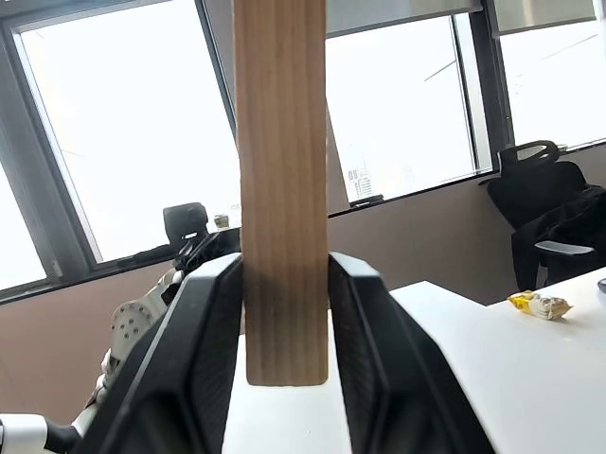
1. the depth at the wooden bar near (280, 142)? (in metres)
The depth is 0.094 metres.
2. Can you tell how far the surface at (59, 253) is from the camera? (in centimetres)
That's 140.0 centimetres.
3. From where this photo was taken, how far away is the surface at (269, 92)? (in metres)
Roughly 0.093 metres.
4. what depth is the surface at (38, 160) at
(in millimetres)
1338 millimetres, roughly.
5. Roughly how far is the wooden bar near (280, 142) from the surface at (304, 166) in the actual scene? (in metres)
The distance is about 0.011 metres.
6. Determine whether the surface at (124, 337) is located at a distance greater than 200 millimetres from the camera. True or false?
true
